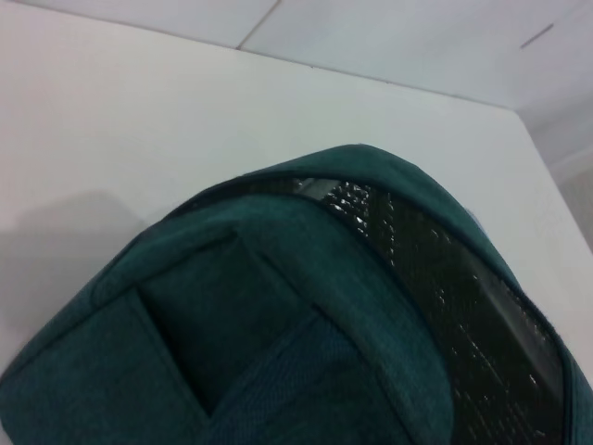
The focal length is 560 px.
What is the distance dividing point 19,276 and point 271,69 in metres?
0.305

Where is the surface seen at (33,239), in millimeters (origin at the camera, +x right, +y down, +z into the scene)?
(-137, 8, 304)

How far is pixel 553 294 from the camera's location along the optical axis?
0.715 meters

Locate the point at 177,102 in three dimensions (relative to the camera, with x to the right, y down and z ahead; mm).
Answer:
(-84, -91, 418)

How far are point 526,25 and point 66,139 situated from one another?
522 millimetres

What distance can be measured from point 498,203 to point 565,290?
150 mm

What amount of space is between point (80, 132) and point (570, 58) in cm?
68.1

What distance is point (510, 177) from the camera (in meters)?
0.781

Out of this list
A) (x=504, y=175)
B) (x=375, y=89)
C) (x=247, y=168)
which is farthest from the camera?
(x=504, y=175)

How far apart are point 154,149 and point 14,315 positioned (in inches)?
5.81

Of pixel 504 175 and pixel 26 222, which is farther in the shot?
pixel 504 175

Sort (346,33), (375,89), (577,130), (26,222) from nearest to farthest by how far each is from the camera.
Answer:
(26,222)
(346,33)
(375,89)
(577,130)

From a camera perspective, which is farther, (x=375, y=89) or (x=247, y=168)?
(x=375, y=89)

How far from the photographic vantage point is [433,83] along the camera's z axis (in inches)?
27.57

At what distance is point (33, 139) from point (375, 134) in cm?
35.5

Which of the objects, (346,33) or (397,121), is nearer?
(346,33)

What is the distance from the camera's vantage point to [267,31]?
1.576ft

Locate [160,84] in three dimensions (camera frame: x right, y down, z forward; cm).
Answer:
(-9.5, -10.3, 41.4)

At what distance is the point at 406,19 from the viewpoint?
1.764 feet

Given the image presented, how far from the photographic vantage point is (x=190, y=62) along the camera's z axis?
44.5cm

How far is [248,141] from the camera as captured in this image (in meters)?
0.452

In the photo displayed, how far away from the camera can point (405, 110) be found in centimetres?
65.4

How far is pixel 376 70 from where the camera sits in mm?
615
